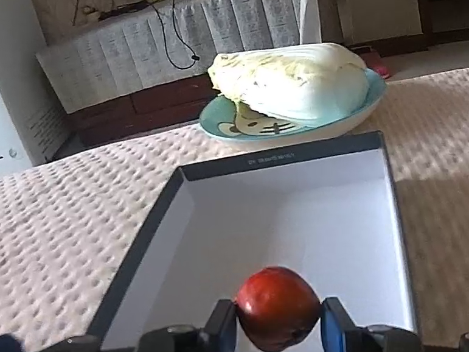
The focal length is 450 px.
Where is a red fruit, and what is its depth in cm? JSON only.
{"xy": [280, 307], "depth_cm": 13.8}
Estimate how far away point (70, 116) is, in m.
1.939
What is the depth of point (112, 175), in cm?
50.9
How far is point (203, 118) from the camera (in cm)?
49.9
